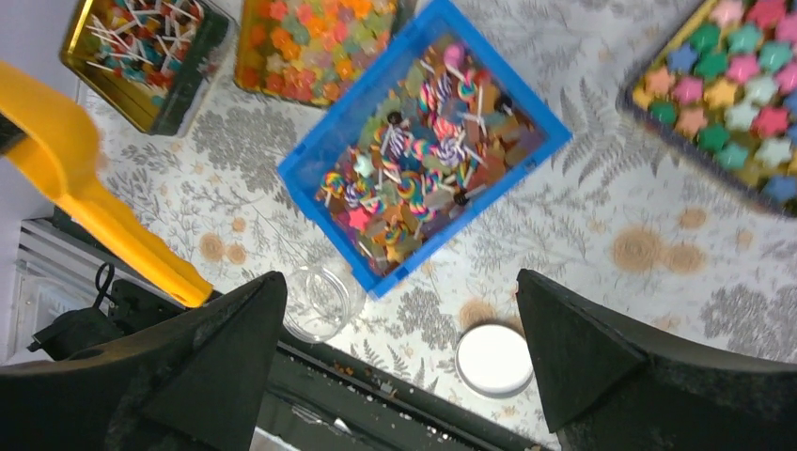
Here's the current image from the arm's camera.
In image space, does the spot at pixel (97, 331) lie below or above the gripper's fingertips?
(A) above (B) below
B
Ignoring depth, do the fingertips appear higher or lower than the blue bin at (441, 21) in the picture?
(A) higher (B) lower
B
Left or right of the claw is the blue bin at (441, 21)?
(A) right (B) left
A
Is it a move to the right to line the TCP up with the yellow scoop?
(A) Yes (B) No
B
